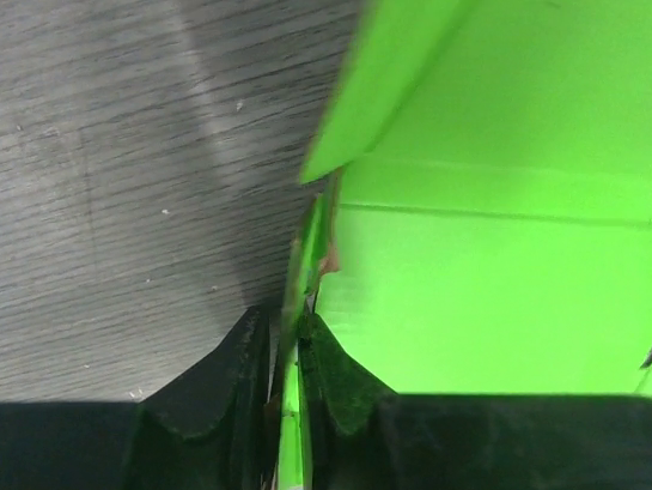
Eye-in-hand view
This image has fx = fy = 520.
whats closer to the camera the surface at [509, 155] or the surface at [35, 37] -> the surface at [35, 37]
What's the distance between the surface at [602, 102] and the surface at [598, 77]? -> 6 millimeters
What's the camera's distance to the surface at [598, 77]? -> 123 millimeters
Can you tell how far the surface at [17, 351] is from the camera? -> 140 millimeters
